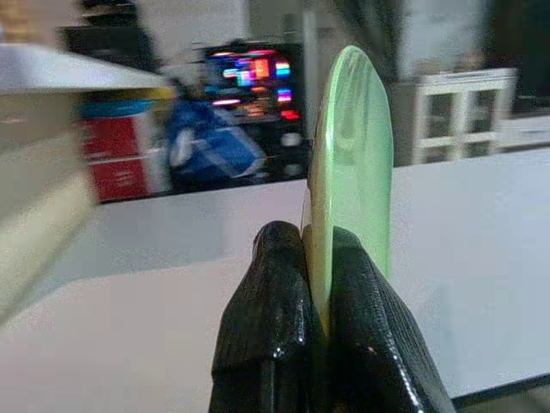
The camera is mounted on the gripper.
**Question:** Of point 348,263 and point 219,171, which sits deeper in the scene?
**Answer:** Point 219,171

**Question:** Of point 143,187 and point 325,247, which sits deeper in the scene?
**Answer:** Point 143,187

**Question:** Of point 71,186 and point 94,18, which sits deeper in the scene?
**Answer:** Point 94,18

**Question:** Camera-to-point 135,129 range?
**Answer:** 87.0 cm

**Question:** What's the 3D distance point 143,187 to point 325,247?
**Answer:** 90.7 cm

